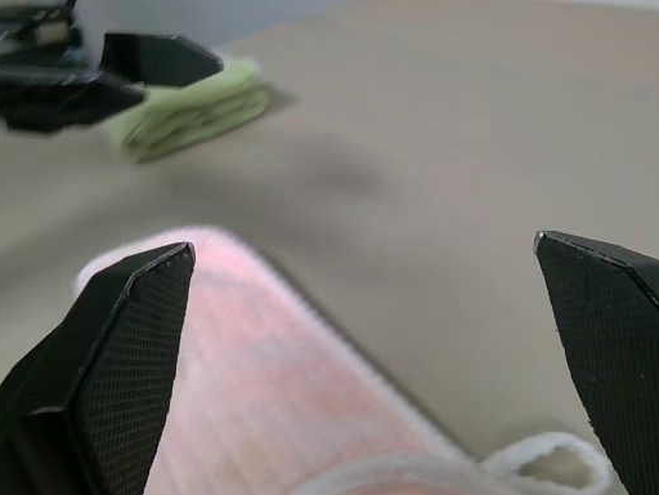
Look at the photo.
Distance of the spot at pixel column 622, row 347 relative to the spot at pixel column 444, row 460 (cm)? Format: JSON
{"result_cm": 13.7}
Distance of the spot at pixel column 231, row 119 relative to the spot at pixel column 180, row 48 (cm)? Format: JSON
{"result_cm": 23.3}
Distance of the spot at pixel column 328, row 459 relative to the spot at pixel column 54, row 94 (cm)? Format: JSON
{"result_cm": 18.9}
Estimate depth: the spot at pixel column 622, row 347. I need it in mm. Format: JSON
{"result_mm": 76}
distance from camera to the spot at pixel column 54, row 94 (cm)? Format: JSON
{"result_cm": 21.1}
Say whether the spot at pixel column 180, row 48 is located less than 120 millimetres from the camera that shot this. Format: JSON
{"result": false}
